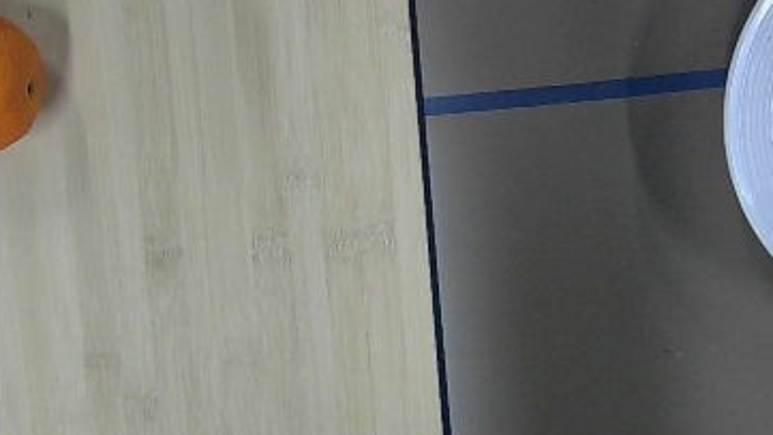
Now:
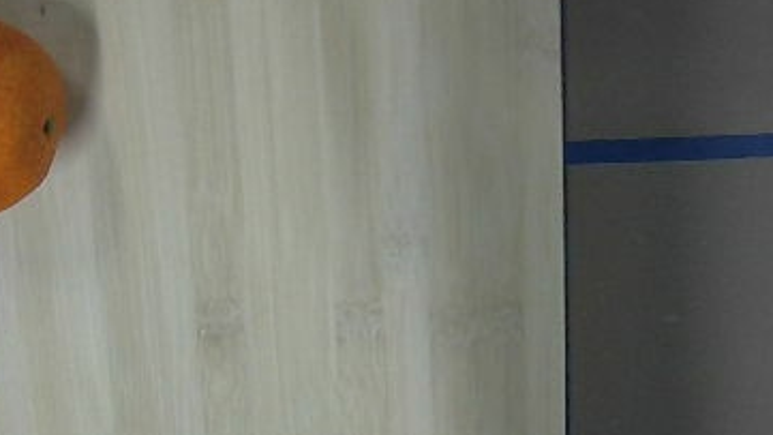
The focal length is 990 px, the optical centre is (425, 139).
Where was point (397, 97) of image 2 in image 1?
[291, 66]
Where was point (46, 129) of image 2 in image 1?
[29, 89]
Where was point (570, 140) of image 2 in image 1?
[424, 95]
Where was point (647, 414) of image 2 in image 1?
[503, 314]
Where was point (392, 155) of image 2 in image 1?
[290, 110]
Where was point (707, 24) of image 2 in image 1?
[519, 3]
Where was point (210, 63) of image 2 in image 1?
[152, 47]
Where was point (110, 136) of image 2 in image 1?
[79, 106]
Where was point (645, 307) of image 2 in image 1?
[493, 225]
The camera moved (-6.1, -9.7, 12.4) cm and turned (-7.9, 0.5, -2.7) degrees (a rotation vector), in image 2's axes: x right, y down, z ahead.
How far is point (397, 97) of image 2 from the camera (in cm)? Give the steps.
Match in image 1: (291, 66)
Lens distortion: small
Corrected for the turn = (291, 66) rotated by (7.9, -0.5, 2.7) degrees = (286, -80)
Disparity in y = -80 − 97 = -177 px
Pixels from centre = -80 − 139 = -219 px
Depth = (focal length × move down − pixels from centre × move ahead) / disparity = (990 × (-9.7) − (-219) × 12.4) / (-177) = (-9603 − (-2715.6)) / (-177) = -6887.4 / (-177) = 38.9 cm
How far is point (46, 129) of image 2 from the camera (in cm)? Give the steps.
Match in image 1: (29, 89)
Lens distortion: small
Corrected for the turn = (29, 89) rotated by (7.9, -0.5, 2.7) degrees = (18, -69)
Disparity in y = -69 − 129 = -198 px
Pixels from centre = -69 − 139 = -208 px
Depth = (focal length × move down − pixels from centre × move ahead) / disparity = (990 × (-9.7) − (-208) × 12.4) / (-198) = (-9603 − (-2579.2)) / (-198) = -7023.8 / (-198) = 35.5 cm
